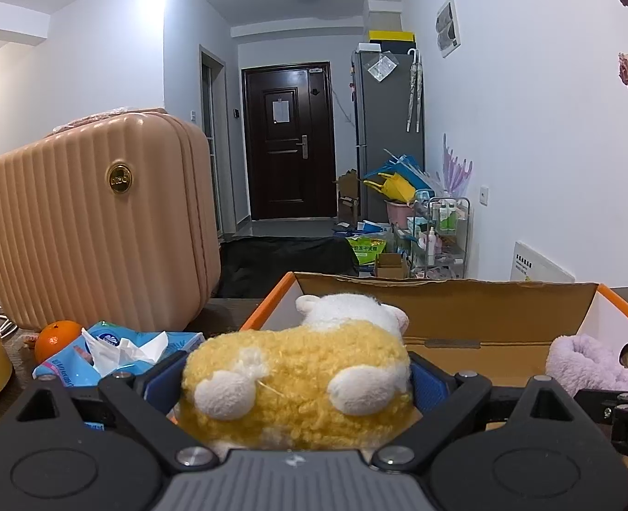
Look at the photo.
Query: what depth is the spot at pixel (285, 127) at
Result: About 4.27 m.
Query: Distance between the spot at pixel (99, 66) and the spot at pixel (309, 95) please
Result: About 2.69 m.
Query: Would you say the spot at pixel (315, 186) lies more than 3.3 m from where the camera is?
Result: Yep.
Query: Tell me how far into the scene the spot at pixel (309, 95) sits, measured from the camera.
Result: About 4.13 m.
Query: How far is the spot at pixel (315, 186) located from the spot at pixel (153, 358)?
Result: About 4.40 m.
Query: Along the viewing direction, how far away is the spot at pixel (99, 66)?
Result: About 2.06 m.
